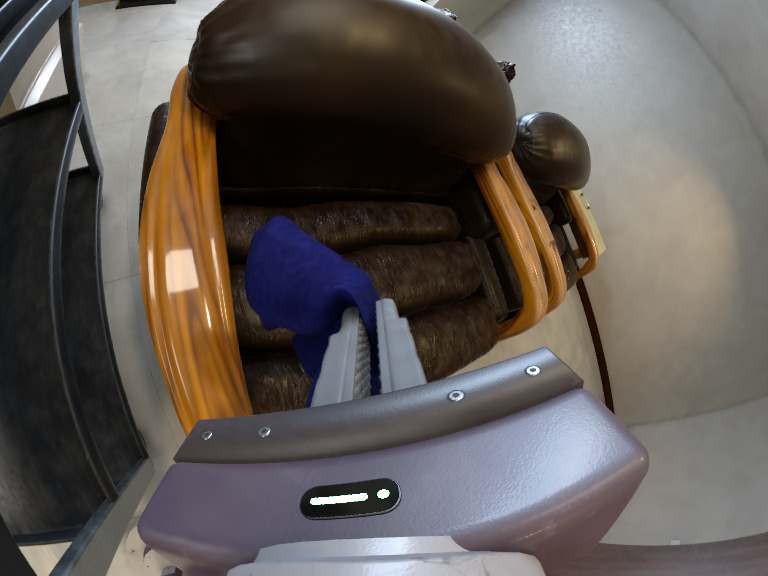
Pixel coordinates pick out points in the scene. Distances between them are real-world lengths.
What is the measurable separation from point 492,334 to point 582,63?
3472 mm

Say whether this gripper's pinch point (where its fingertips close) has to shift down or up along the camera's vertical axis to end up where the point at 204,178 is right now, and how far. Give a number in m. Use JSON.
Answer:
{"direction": "up", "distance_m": 0.207}

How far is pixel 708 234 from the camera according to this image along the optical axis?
1.539 m

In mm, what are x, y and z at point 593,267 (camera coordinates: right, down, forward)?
(1541, -151, 1746)

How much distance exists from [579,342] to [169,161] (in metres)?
3.383

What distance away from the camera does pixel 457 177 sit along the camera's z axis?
3.402 ft

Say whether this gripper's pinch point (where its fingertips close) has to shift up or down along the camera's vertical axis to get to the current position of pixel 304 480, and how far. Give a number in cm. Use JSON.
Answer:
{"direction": "down", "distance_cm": 1.8}

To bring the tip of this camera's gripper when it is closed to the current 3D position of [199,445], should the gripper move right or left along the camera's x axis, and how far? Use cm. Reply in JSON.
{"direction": "left", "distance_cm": 4.5}

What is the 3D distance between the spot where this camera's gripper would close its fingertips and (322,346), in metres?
0.106

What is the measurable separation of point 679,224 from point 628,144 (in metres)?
0.993

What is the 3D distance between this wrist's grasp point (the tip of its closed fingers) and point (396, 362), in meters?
0.080

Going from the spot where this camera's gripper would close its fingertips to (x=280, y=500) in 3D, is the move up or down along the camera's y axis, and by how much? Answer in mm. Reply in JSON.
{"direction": "down", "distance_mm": 21}

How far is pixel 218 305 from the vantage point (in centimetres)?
37.1

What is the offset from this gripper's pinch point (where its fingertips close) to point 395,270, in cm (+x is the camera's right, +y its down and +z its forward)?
(4.0, -7.1, 64.7)

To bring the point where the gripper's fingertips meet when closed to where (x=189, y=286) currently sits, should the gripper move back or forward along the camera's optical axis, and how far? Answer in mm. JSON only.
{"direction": "forward", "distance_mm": 161}

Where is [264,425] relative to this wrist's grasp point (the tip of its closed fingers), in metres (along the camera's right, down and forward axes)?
(-0.025, 0.017, -0.116)

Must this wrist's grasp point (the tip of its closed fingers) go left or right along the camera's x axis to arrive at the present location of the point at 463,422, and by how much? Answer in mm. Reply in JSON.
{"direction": "right", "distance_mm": 24}

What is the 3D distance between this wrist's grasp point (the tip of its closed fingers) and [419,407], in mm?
121

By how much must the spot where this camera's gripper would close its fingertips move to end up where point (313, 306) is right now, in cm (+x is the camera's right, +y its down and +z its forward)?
(-3.5, -0.9, -1.6)

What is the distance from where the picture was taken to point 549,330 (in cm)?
219.0
